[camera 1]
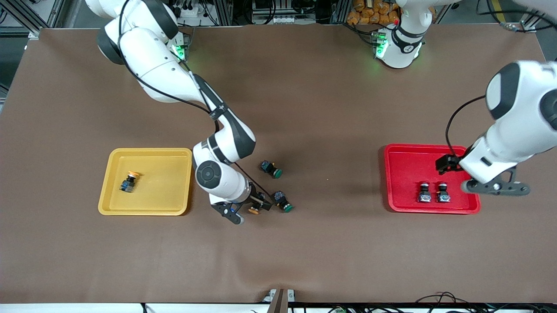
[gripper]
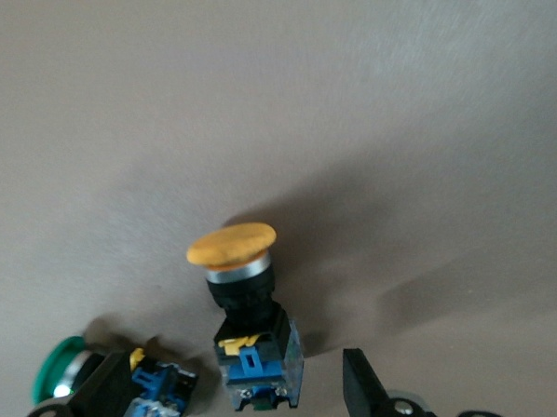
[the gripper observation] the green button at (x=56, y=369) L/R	left
